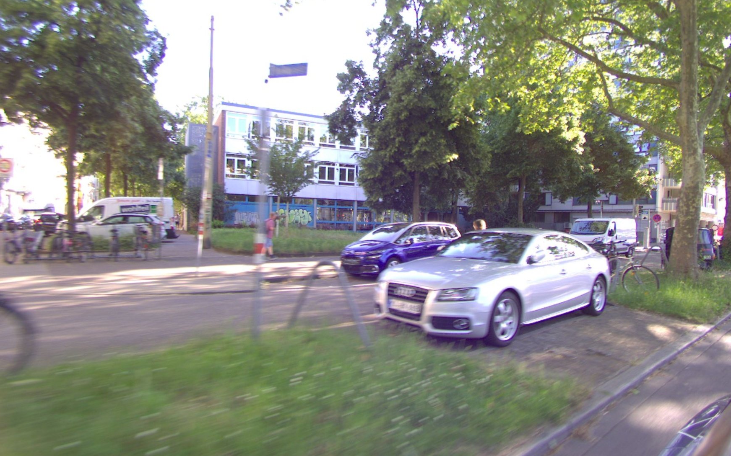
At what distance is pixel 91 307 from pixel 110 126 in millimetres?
11447

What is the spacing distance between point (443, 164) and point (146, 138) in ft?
46.7

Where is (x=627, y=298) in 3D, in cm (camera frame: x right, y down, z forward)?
(486, 127, 785)

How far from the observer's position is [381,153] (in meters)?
22.1

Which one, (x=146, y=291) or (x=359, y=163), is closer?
(x=146, y=291)

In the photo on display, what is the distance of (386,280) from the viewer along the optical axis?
5.47 metres

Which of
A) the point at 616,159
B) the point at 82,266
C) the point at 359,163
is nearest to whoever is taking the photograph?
the point at 82,266

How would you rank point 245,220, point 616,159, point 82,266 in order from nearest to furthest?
1. point 82,266
2. point 245,220
3. point 616,159

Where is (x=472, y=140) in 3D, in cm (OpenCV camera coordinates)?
(574, -457, 2256)

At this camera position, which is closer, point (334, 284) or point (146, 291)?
point (146, 291)

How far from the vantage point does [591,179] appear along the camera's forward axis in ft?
132

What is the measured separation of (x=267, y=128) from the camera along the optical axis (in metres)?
4.22

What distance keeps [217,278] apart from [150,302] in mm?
3048

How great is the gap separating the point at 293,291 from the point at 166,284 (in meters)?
2.88

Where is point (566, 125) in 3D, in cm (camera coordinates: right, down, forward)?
(1517, -742, 3161)

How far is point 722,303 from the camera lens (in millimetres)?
7859

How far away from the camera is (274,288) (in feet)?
30.3

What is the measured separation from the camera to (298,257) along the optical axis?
15350mm

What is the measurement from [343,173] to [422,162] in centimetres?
2832

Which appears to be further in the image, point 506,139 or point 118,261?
point 506,139

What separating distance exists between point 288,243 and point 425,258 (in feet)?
38.3

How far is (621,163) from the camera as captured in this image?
117ft

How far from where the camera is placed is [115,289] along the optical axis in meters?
8.24
